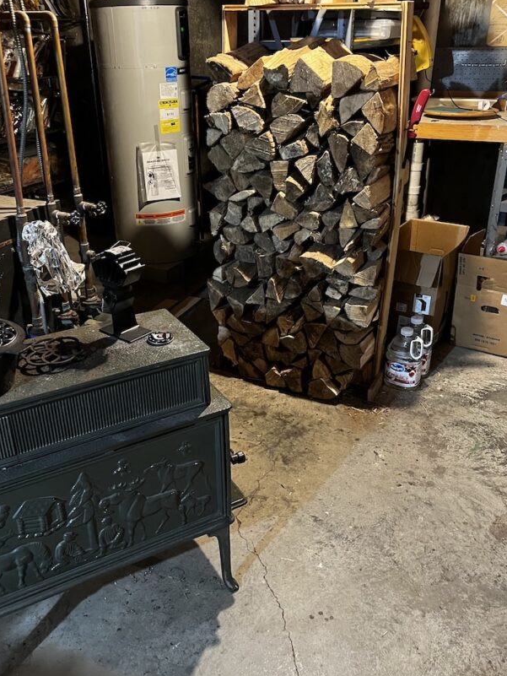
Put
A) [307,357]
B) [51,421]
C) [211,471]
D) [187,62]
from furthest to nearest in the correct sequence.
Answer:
[187,62] → [307,357] → [211,471] → [51,421]

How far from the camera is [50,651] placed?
170 cm

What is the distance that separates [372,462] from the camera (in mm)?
2397

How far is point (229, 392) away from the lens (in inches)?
111

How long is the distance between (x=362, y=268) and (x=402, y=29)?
87cm

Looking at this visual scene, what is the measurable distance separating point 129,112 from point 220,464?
2.30m

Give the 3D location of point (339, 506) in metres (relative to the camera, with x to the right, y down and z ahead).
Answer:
(0.29, 0.58, 2.19)

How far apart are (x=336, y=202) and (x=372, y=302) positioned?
42 cm

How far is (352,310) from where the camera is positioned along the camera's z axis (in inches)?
98.3

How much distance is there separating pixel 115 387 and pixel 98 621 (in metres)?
0.76

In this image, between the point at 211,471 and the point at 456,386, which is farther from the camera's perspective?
the point at 456,386

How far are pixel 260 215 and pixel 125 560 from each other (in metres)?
1.43

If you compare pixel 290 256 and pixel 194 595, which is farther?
pixel 290 256

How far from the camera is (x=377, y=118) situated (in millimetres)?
2166

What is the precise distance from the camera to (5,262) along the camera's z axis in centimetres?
231

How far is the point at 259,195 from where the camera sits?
8.21 feet

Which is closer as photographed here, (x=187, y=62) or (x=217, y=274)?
(x=217, y=274)

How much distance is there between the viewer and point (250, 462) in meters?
2.39

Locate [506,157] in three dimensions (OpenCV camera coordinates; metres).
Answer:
(1.18, -0.84, 2.96)

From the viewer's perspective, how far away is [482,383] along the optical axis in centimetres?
288

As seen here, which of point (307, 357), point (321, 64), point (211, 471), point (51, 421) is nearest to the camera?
point (51, 421)

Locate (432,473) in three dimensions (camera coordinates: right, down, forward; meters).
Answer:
(0.65, 0.49, 2.34)

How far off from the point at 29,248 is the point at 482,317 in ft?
7.32
